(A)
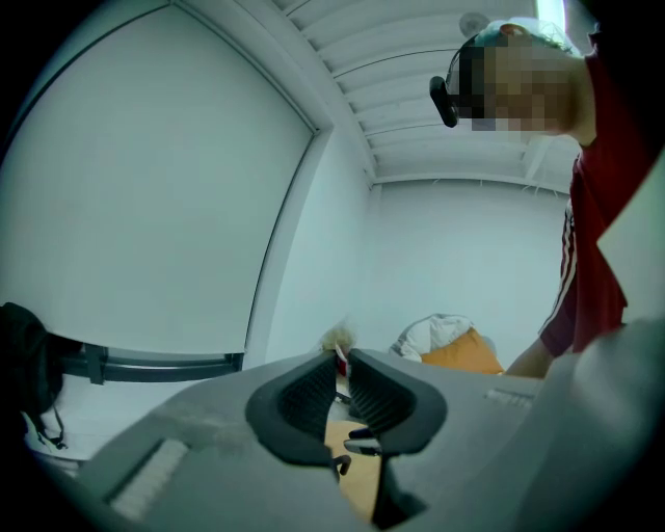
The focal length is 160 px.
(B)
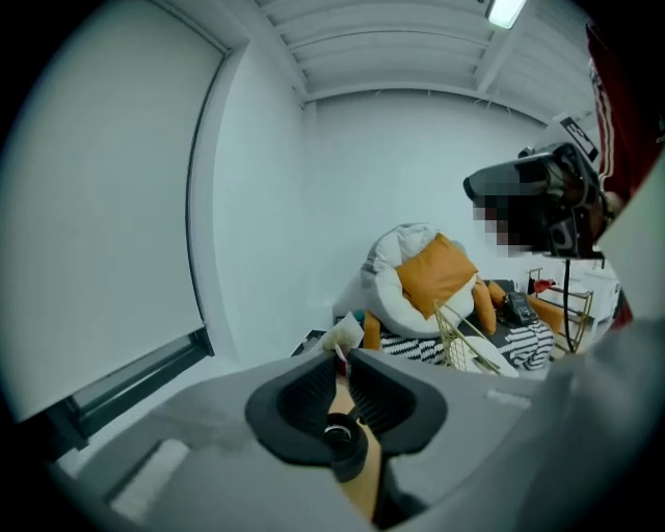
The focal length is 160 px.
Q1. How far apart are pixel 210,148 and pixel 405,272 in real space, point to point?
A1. It comes to 51.4 inches.

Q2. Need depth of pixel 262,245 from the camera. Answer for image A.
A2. 37.9 inches.

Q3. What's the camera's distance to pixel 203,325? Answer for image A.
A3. Pixel 203,325 sits about 26.4 inches away.

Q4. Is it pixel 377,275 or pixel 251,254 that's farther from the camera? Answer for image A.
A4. That's pixel 377,275.

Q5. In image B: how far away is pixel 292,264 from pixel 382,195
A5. My estimate is 40.2 inches.

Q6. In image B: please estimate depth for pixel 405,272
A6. Close to 38.5 inches.

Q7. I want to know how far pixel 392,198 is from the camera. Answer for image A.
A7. Approximately 70.6 inches.

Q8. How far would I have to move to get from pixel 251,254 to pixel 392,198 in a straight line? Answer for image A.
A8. It's about 67.0 inches.

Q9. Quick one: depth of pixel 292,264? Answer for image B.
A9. Its depth is about 48.8 inches.

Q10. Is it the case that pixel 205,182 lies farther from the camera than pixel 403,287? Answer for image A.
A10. No

